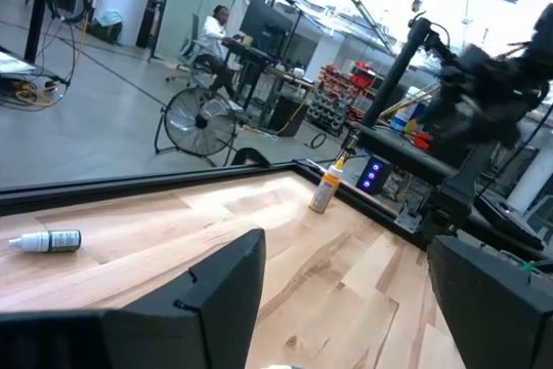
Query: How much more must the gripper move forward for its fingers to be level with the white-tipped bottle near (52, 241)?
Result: 16.4 cm
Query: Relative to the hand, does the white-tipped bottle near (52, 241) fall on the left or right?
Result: Left
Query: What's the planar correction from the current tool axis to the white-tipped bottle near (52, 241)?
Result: Left 25.2 cm, down 9.1 cm
